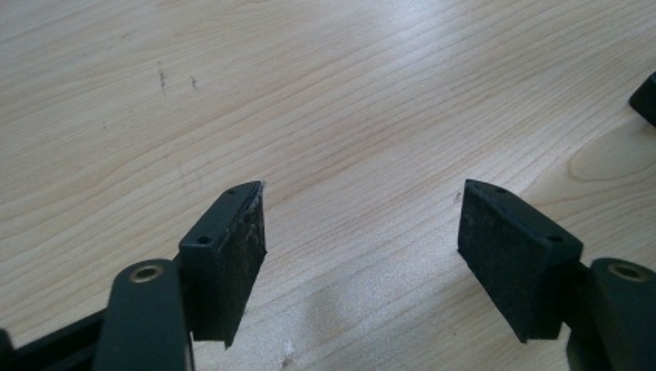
(1) Which is nearer to us in this shot, point column 512, row 25 or point column 359, row 170?
Solution: Going with point column 359, row 170.
(2) how far is point column 512, row 25 from point column 112, row 119 in real life
Round it.
Solution: About 26 cm, straight-line.
(3) Find the real distance, not the image one, between point column 225, row 96 and point column 418, row 354. Round it.
Solution: Somewhere around 18 cm.
(4) How far away does point column 341, row 130 sit from the point where this was shot? Round it.
Solution: About 18 cm.
(5) Report the point-to-point distance between point column 50, row 194 and point column 359, row 170. Round it.
Solution: The distance is about 18 cm.
(6) Is point column 50, row 194 nearer to the point the photo was taken from than point column 418, row 354?
Solution: no
(7) What's the camera's distance to point column 225, row 96? Round it.
Solution: Roughly 21 cm from the viewpoint.
